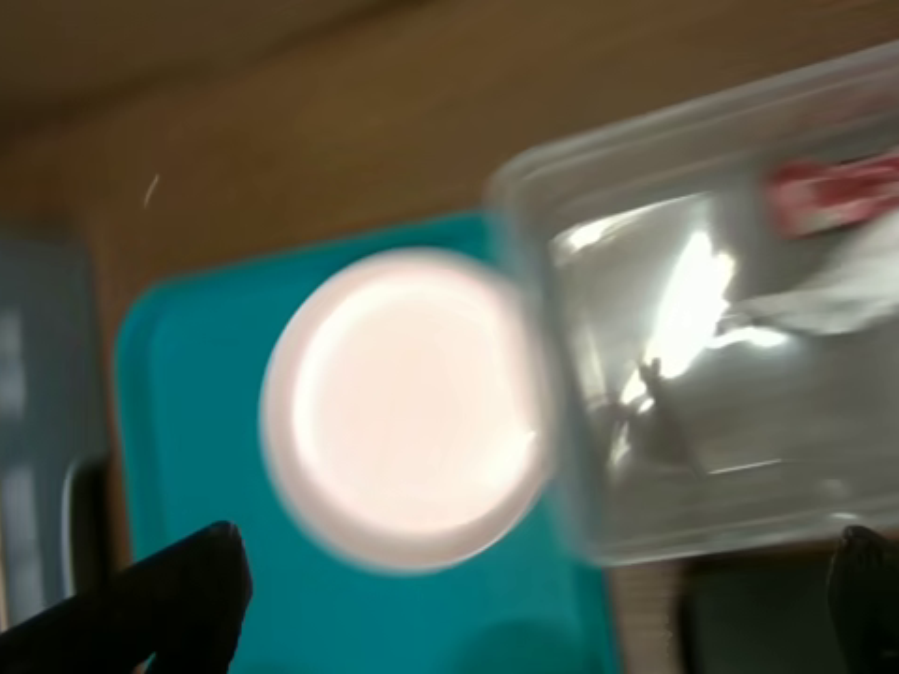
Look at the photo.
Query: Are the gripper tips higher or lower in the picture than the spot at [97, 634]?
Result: higher
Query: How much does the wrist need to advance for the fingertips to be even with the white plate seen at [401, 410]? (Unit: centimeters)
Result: approx. 23.6 cm
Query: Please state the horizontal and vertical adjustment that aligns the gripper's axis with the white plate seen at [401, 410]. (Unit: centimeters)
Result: left by 8.1 cm; down by 11.9 cm
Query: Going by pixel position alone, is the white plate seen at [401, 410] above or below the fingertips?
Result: above
